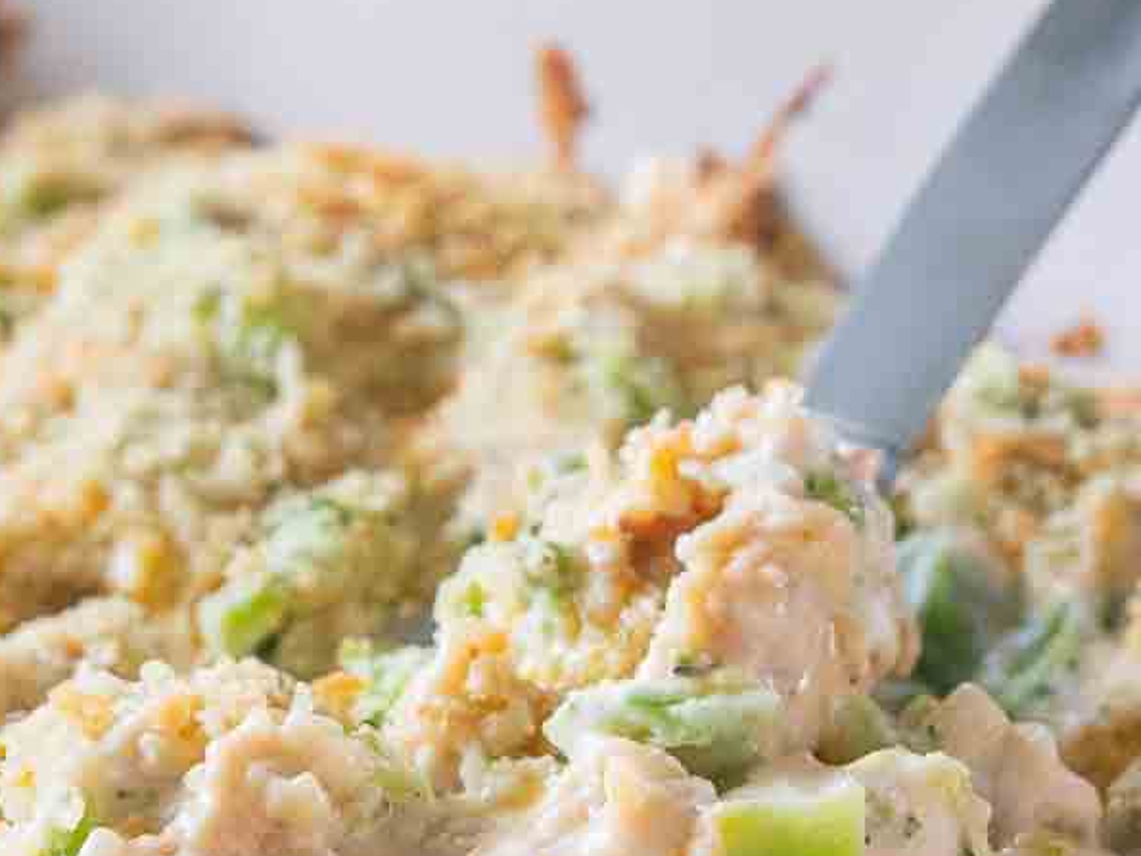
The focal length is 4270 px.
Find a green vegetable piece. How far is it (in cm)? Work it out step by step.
Location: (677, 722)
Opposite edges: (551, 714), (775, 730)
Size in pixels = sqrt((775 - 551)^2 + (730 - 714)^2) = 225 px
Actual size ≈ 2.4 cm
Distance from the camera = focal length * actual size / size in pixels = 4270 * 2.4 / 225 = 45.5 cm
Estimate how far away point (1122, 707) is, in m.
0.516
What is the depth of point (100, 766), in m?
0.455
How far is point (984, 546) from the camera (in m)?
0.555
